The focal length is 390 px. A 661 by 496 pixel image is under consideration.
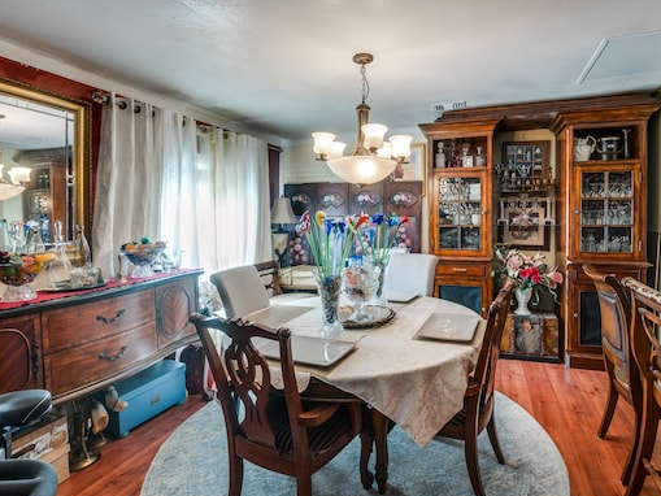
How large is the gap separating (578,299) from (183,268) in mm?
3395

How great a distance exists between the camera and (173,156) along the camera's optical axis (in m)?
3.18

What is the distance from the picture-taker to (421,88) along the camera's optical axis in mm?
2987

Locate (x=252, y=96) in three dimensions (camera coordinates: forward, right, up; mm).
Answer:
(3202, -633, 1247)

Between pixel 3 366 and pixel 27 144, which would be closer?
pixel 3 366

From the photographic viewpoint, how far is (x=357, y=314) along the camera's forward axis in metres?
2.15

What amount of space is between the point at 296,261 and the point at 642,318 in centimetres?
365

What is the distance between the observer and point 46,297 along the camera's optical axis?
81.0 inches

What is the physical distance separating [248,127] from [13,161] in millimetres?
2322

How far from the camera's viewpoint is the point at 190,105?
11.3ft

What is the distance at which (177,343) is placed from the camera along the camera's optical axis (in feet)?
9.11

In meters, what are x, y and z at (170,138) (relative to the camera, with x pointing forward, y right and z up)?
(3.15, -1.27, 0.88)

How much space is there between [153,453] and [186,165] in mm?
2151

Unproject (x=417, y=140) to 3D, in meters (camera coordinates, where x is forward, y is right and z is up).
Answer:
(4.25, 0.98, 1.20)

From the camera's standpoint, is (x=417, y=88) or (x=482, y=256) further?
(x=482, y=256)

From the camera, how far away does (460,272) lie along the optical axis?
3.66m

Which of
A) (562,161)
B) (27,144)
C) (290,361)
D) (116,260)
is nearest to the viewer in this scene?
(290,361)

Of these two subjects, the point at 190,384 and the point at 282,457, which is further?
the point at 190,384

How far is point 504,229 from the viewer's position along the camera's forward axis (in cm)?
394

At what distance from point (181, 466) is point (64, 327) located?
95cm

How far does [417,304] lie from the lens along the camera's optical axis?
2.46 meters

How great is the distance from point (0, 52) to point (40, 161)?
1.94 ft

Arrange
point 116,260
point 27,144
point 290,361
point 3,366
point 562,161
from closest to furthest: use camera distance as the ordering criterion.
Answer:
point 290,361, point 3,366, point 27,144, point 116,260, point 562,161
